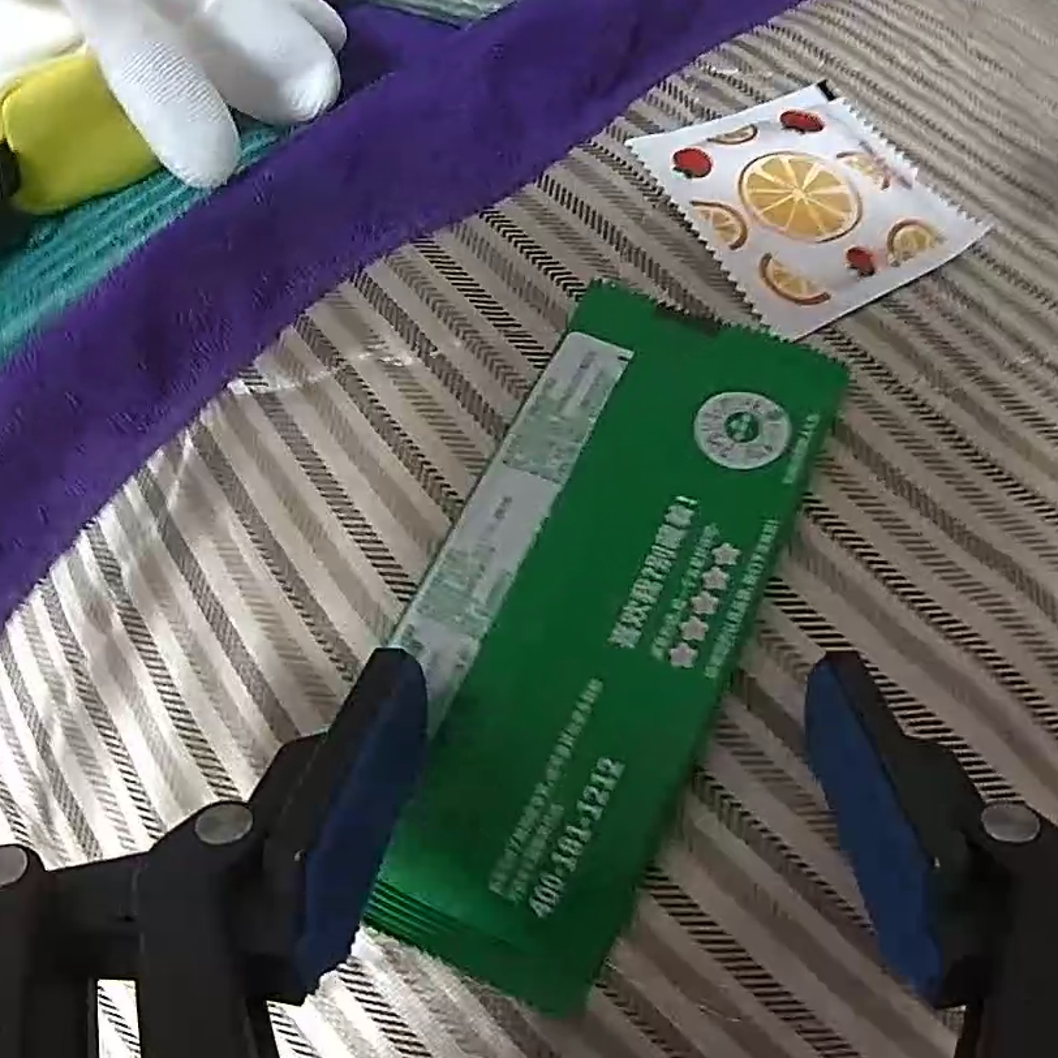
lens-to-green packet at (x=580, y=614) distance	12.9 cm.
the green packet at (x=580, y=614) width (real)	5.3 cm.
